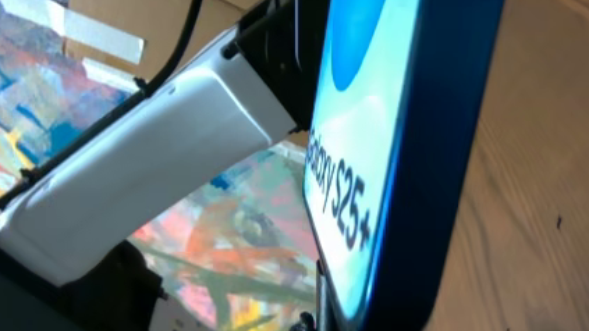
> closer to camera: point (272, 17) or point (570, 312)?
(A) point (272, 17) (B) point (570, 312)
(A)
> Is it the case that point (263, 281) is closer to the camera than point (520, 227)?
(A) No (B) Yes
(A)
> ok so point (206, 252) and point (527, 38), which one is further away from the camera in this shot
(A) point (206, 252) (B) point (527, 38)
(A)
> How long would a straight line from point (272, 17) to point (263, 281) be?
(A) 104.1 centimetres (B) 52.7 centimetres
(A)
> Tell me how far into the scene point (155, 292) sits, measured from the camera.
(A) 23.9 centimetres (B) 34.7 centimetres (C) 16.4 centimetres (D) 11.3 centimetres
(B)
